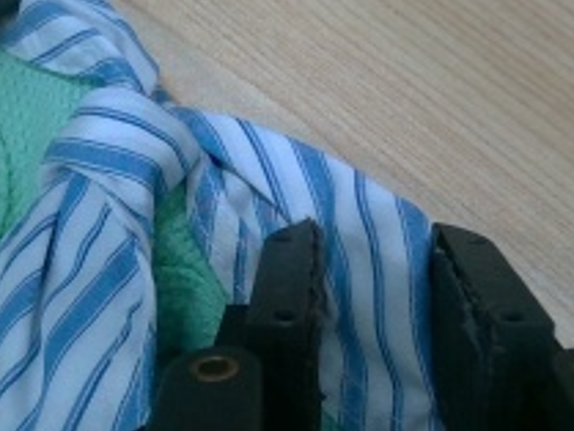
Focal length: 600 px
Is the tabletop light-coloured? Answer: Yes, it is a light wood-grain surface.
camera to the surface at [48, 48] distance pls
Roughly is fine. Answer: The surface at [48, 48] sits about 12 cm away.
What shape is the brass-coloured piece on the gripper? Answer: It is a small round ring.
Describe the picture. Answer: Black gripper jaws are positioned over a knotted blue-and-white striped cloth with green textured fabric beside it, all on a light wood-grain surface.
